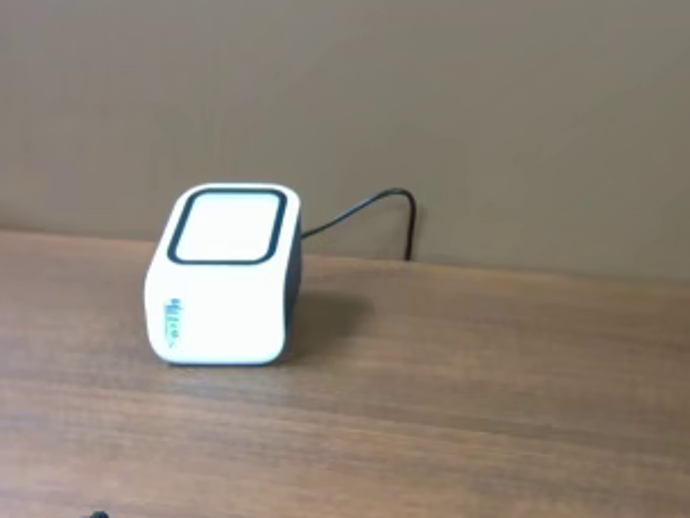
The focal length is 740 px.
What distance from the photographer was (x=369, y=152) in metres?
0.623

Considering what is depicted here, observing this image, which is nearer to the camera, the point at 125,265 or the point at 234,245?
the point at 234,245

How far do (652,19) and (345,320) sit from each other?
0.317 meters

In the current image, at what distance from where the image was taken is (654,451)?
0.389 m

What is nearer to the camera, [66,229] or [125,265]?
[125,265]

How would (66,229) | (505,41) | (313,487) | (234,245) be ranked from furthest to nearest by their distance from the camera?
(66,229), (505,41), (234,245), (313,487)

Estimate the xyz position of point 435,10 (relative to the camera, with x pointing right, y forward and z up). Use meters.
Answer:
(0.070, 0.560, 0.189)

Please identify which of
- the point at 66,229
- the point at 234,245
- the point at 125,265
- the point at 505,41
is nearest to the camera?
the point at 234,245

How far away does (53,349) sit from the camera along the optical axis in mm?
541

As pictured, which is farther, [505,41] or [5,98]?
[5,98]

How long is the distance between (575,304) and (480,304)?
0.075m

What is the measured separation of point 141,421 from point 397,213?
0.924 ft

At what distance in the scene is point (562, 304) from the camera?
0.559 meters

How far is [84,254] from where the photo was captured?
695mm

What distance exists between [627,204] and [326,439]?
0.319m

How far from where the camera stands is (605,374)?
1.520ft

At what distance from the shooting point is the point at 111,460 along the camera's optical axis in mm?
420

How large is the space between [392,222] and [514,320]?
0.507 ft

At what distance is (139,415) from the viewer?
46.0cm

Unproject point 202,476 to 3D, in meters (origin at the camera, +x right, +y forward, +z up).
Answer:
(-0.073, 0.401, -0.115)

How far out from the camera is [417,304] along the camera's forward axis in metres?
0.571

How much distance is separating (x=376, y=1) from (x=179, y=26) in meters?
0.166

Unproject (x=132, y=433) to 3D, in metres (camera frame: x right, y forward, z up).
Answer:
(-0.119, 0.443, -0.100)
